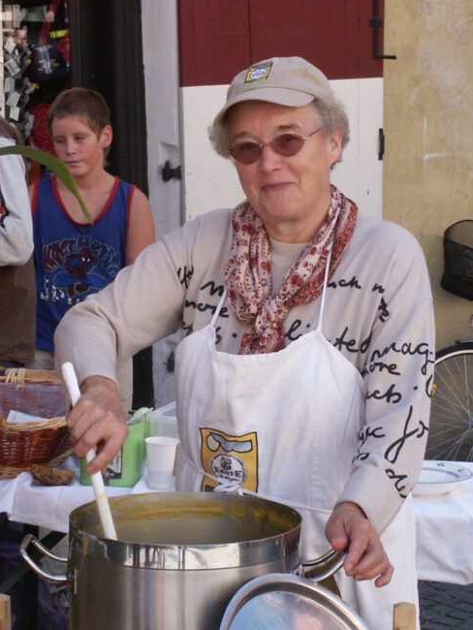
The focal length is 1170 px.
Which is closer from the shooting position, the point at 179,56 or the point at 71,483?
the point at 71,483

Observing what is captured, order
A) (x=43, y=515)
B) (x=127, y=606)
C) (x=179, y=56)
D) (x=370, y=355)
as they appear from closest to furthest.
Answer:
(x=127, y=606) < (x=370, y=355) < (x=43, y=515) < (x=179, y=56)

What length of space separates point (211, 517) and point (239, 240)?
60 cm

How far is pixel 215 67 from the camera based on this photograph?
18.6ft

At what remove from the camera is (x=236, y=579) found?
1273 mm

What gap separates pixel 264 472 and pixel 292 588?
1.99 feet

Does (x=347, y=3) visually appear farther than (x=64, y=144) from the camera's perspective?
Yes

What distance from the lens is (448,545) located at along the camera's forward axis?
2.61m

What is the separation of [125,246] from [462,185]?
2.35 metres

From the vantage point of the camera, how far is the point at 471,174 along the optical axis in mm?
6045

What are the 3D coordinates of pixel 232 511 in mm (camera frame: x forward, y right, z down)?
(1519, -6, 257)

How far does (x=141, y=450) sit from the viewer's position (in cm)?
293

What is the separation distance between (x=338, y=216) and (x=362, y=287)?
0.14 meters

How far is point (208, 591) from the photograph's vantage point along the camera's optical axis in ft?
4.14

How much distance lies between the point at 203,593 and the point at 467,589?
354cm

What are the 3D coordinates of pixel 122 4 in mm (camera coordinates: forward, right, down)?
(5862, -567, -1542)

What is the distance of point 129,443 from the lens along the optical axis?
9.37 feet

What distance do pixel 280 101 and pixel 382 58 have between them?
13.6ft

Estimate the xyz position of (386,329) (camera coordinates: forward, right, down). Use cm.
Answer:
(185, 24, 2)

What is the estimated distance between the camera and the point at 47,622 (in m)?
3.40

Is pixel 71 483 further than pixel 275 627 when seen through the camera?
Yes

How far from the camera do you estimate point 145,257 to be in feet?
6.73

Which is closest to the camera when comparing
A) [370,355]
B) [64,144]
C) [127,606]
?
[127,606]
